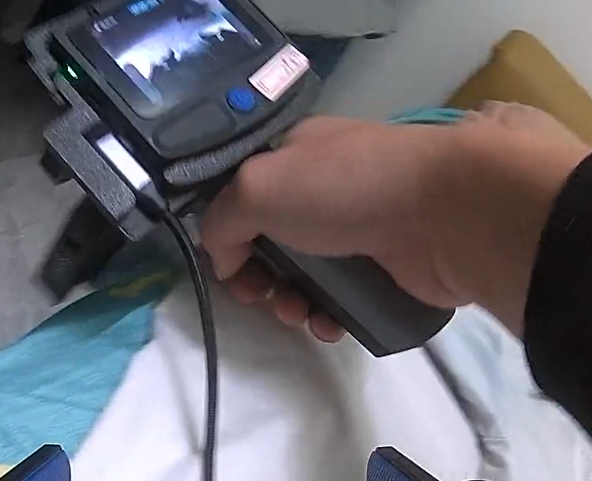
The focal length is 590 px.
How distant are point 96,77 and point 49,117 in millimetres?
806

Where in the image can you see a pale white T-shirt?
[277,420]

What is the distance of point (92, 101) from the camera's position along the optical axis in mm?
210

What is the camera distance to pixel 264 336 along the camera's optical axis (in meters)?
0.274

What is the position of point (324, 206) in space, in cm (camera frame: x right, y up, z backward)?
(0.9, 1.1, -19.5)

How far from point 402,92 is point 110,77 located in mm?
1066

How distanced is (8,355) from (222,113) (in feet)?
0.453

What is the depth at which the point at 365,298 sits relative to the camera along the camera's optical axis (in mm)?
219

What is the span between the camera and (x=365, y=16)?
89.2cm

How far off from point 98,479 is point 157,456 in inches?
1.01

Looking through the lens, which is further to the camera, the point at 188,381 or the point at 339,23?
the point at 339,23

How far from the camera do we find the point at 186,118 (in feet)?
0.703

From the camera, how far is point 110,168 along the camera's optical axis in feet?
0.681

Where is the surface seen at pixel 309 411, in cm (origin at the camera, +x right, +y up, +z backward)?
(0.7, -7.7, -25.9)

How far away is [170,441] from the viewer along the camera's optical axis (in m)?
0.206

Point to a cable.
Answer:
(212, 394)

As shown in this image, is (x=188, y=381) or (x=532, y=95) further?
(x=532, y=95)

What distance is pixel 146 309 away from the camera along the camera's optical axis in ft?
0.835

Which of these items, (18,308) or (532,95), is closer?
(18,308)
